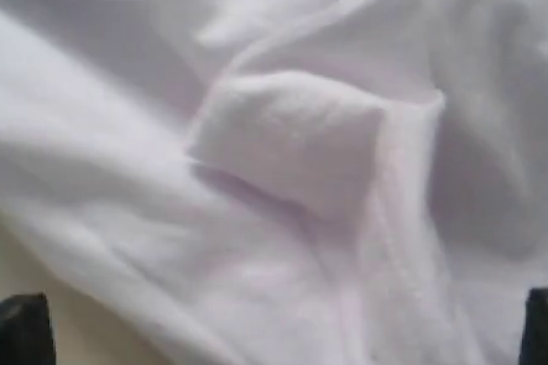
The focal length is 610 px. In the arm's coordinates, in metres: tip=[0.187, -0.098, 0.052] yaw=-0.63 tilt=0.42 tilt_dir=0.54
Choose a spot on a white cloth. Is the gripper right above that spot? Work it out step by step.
White cloth: at (313, 197)
Going straight down, the gripper lands at: (256, 290)
Error right in the picture ~ 0.018 m
Error up in the picture ~ 0.027 m
Picture right, in the arm's axes = (cos(yaw), sin(yaw)) = (cos(-0.63), sin(-0.63)) = (0.808, -0.589)
Picture up, in the arm's axes = (-sin(yaw), cos(yaw)) = (0.589, 0.808)
Move = error right * picture right + error up * picture up = 0.018 * (0.808, -0.589) + 0.027 * (0.589, 0.808) = (0.030, 0.011) m
New position = tip + move = (0.187, -0.098) + (0.030, 0.011) = (0.217, -0.087) m
Length of the move = sqrt(0.030**2 + 0.011**2) = 0.032 m
Lined up (within 0.02 m)? 0.032 >= 0.02, so no
